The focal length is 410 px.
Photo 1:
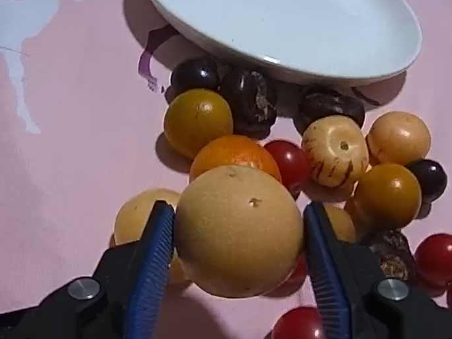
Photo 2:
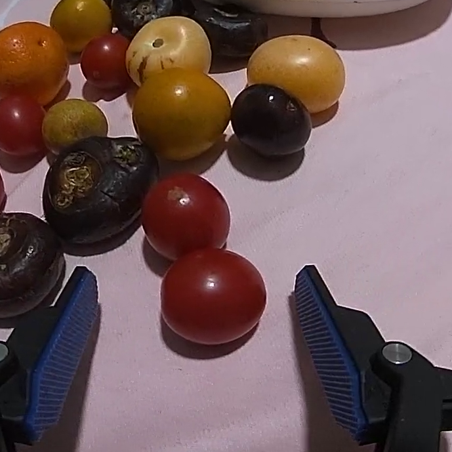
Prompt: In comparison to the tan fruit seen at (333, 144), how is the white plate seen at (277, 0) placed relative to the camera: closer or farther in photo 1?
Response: Farther.

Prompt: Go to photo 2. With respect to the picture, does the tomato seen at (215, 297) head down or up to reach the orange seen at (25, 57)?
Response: Up.

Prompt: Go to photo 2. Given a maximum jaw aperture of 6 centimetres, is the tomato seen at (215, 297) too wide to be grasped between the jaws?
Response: No.

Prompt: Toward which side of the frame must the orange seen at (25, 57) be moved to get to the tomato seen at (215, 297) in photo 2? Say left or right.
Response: Right.

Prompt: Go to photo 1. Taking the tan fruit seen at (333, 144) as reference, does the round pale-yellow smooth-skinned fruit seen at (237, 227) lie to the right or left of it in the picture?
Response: Left.

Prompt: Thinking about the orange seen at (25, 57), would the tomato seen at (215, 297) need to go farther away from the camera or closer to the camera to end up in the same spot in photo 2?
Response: Farther.

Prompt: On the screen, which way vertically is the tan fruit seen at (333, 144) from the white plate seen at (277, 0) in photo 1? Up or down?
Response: Down.

